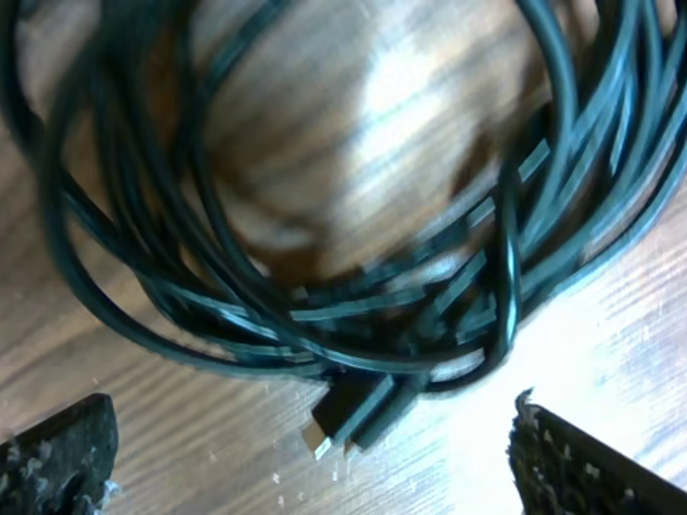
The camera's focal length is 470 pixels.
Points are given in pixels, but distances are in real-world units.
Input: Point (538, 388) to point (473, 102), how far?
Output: 9.7 cm
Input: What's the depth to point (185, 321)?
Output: 11.5 cm
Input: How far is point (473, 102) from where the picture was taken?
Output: 11.5 cm
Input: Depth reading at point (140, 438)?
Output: 13.8 cm
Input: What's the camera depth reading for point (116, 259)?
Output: 11.6 cm
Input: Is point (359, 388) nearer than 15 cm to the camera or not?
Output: Yes
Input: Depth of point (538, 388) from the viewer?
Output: 15.6 cm
